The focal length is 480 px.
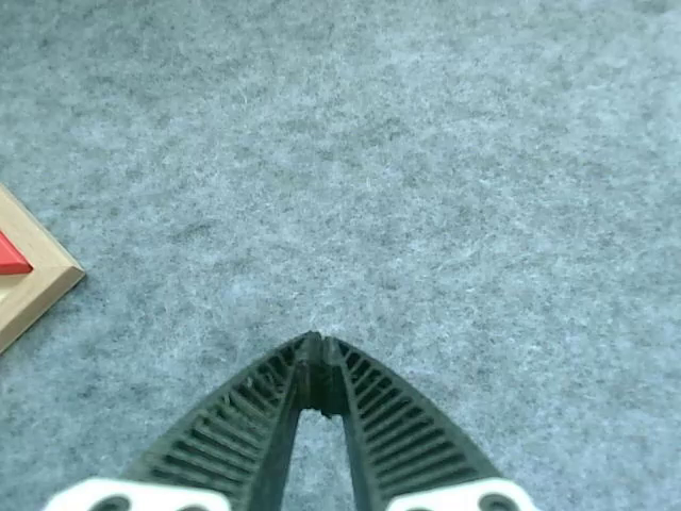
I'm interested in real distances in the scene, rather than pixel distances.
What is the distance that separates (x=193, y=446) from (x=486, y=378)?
0.304 ft

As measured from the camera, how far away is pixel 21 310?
162 mm

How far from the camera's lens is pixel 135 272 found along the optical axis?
0.171 m

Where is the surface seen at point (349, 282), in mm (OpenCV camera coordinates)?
(-1, 9, 163)

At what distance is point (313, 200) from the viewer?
0.175 metres

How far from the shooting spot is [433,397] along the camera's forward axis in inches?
5.81

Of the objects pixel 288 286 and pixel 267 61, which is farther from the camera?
pixel 267 61

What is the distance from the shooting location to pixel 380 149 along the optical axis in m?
0.181

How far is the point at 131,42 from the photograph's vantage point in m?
0.210

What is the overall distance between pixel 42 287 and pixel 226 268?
6.1cm

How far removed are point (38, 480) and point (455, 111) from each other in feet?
0.618

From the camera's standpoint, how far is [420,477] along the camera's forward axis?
0.082 meters

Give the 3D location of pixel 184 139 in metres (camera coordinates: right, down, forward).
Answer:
(-0.066, -0.046, 0.190)

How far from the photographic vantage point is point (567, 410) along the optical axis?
0.467ft

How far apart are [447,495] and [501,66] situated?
0.166 meters

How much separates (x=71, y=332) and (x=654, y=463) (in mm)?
186

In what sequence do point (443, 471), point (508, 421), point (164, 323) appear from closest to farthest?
1. point (443, 471)
2. point (508, 421)
3. point (164, 323)

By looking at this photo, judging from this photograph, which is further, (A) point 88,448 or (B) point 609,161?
(B) point 609,161

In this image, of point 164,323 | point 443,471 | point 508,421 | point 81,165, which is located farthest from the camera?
point 81,165

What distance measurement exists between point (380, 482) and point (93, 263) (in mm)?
139

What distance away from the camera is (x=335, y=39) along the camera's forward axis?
0.201 meters

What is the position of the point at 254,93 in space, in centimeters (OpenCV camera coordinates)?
(-4.0, -6.6, 19.5)
